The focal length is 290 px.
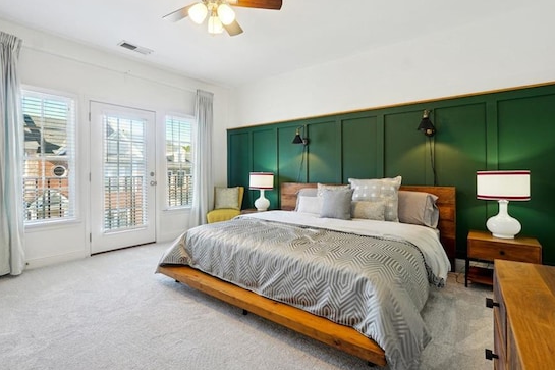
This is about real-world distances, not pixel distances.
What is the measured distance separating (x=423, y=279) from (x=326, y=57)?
3293 mm

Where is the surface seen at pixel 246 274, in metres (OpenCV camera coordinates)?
(-0.26, 0.74, 2.37)

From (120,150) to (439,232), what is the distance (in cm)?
443

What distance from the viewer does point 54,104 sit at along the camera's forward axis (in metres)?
3.55

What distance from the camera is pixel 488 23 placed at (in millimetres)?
3162

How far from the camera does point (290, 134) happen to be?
15.9 ft

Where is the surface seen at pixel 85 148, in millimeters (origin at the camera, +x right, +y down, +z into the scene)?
(-2613, -500, 3805)

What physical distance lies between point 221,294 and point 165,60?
11.7 feet

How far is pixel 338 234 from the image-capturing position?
2.59m

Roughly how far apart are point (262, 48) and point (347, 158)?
1955 millimetres

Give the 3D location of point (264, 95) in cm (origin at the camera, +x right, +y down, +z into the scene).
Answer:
(-25, -165, 522)

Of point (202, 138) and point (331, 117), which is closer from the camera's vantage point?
point (331, 117)

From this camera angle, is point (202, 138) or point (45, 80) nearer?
point (45, 80)

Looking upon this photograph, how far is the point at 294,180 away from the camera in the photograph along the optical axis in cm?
481

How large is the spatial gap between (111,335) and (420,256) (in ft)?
7.88

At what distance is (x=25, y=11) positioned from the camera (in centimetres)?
294

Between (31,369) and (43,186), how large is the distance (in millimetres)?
2560

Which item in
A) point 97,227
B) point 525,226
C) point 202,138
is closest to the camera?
point 525,226

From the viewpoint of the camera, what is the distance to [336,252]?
2088 millimetres

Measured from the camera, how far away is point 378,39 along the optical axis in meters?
3.61

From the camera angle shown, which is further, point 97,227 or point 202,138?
point 202,138

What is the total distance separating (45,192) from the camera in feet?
11.5

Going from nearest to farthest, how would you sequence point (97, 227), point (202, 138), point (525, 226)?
point (525, 226), point (97, 227), point (202, 138)
